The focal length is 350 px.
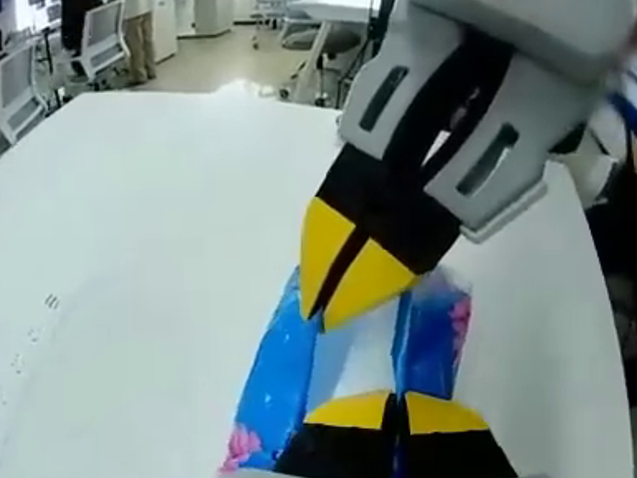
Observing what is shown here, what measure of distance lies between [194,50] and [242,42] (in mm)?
561

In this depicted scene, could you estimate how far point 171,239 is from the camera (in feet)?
1.207

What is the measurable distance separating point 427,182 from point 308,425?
0.257 ft

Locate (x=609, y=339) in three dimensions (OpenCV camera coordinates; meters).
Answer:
(0.289, 0.109, 0.253)

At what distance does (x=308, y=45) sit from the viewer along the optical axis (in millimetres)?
2049

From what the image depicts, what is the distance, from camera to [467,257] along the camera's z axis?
0.342m

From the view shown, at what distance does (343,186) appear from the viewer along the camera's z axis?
11.5 centimetres

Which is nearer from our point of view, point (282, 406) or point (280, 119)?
point (282, 406)

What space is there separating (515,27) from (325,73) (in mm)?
2365

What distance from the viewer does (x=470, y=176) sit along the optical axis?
0.312 feet

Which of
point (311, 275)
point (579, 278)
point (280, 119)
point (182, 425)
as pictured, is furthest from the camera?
point (280, 119)

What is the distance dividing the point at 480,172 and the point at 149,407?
287 millimetres

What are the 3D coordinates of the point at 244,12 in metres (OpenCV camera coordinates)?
(-1.110, -2.807, 3.699)

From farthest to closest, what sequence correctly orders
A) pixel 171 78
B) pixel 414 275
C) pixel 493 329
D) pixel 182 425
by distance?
1. pixel 171 78
2. pixel 493 329
3. pixel 182 425
4. pixel 414 275

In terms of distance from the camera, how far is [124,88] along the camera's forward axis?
2.742 m

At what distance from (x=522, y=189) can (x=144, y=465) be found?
11.81 inches

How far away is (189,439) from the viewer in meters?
0.224

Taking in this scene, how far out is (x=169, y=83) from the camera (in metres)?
2.698

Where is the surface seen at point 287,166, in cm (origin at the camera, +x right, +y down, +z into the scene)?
(-4.4, -9.6, 46.0)

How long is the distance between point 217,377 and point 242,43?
3.973 metres

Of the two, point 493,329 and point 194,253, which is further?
point 194,253

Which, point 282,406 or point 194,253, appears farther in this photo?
point 194,253

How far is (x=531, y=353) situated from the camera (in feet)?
0.846
